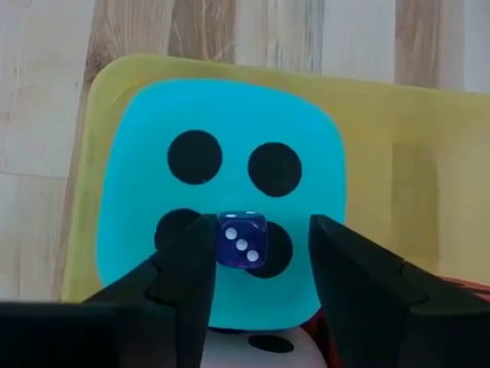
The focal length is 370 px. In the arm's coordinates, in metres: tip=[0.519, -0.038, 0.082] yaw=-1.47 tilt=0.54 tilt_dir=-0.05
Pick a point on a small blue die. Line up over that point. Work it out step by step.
Small blue die: pixel (240, 241)
Spot straight below the gripper: (266, 227)
Error right in the image ≈ -0.008 m
Error up in the image ≈ -0.004 m
Image right, in the arm's axes = (cos(yaw), sin(yaw)) = (cos(-1.47), sin(-1.47)) = (0.101, -0.995)
Image up, in the arm's axes = (-sin(yaw), cos(yaw)) = (0.995, 0.101)
Move = error right × image right + error up × image up = -0.008 × (0.101, -0.995) + (-0.004) × (0.995, 0.101) = (-0.005, 0.008) m
New position = tip + move = (0.519, -0.038) + (-0.005, 0.008) = (0.514, -0.030) m
Length of the move = √((-0.005)² + 0.008²) = 0.009 m
Lined up before moving (within 0.02 m)? 0.009 < 0.02, so yes
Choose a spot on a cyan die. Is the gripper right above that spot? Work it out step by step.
Cyan die: pixel (218, 191)
Spot straight below the gripper: (266, 227)
Error right in the image ≈ -0.014 m
Error up in the image ≈ 0.010 m
Image right, in the arm's axes = (cos(yaw), sin(yaw)) = (cos(-1.47), sin(-1.47)) = (0.101, -0.995)
Image up, in the arm's axes = (-sin(yaw), cos(yaw)) = (0.995, 0.101)
Move = error right × image right + error up × image up = -0.014 × (0.101, -0.995) + 0.010 × (0.995, 0.101) = (0.009, 0.015) m
New position = tip + move = (0.519, -0.038) + (0.009, 0.015) = (0.528, -0.023) m
Length of the move = √(0.009² + 0.015²) = 0.017 m
Lined up (within 0.02 m)? 0.017 < 0.02, so yes
